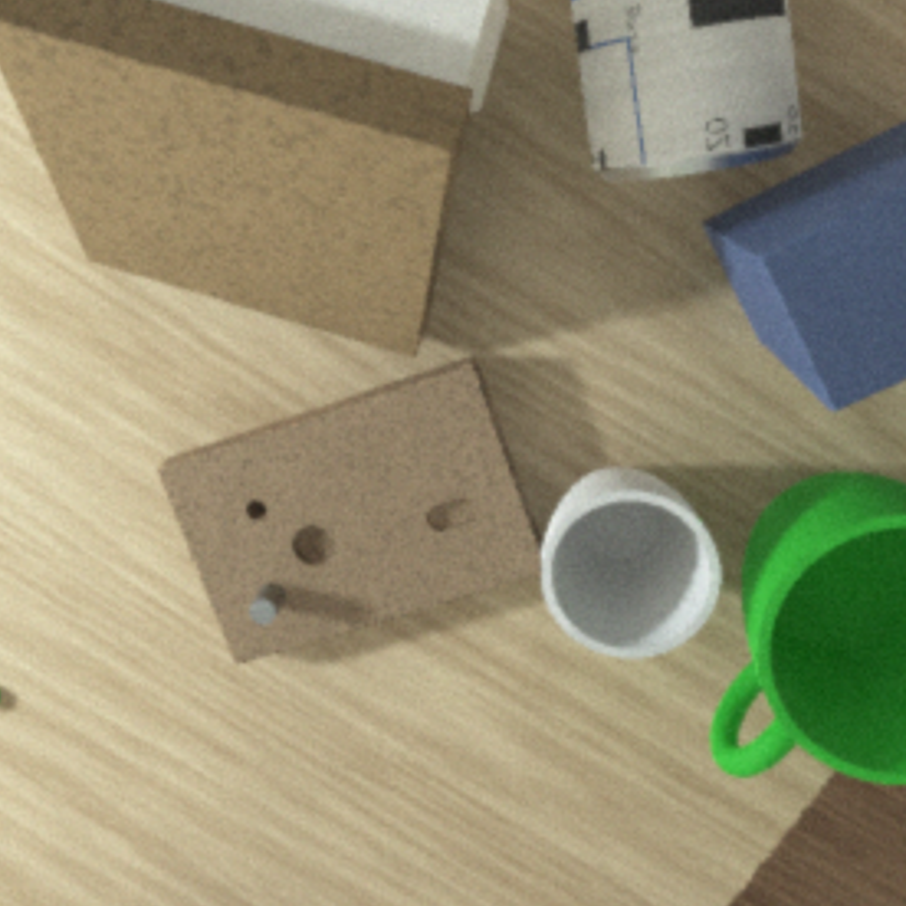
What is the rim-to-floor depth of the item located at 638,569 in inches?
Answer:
2.2
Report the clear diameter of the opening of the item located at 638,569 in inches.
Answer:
2.0
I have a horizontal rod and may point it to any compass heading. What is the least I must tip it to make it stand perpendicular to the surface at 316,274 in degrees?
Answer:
34
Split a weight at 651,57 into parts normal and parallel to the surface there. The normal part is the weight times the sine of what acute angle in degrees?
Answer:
66
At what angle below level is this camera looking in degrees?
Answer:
73
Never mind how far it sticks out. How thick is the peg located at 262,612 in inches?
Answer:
0.4
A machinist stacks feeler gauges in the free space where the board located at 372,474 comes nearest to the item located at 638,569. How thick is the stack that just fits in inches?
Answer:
0.3
